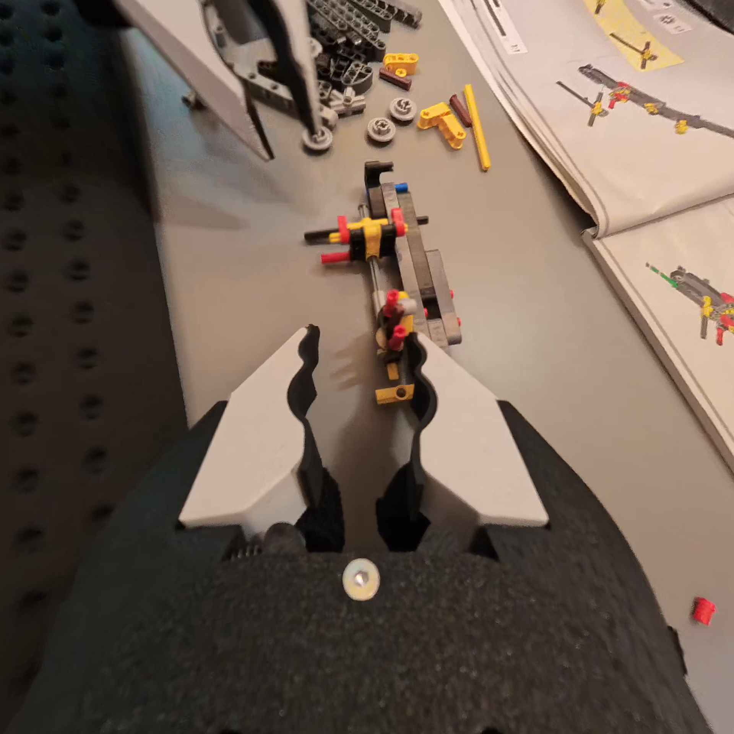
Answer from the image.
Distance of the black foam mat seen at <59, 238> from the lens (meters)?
0.143 meters
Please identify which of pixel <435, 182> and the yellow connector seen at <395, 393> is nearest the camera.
the yellow connector seen at <395, 393>
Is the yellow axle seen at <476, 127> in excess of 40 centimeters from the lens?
no
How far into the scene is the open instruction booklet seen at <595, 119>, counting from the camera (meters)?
0.214 meters
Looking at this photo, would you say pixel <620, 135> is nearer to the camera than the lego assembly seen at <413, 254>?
no
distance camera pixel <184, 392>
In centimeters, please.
15.0 centimeters
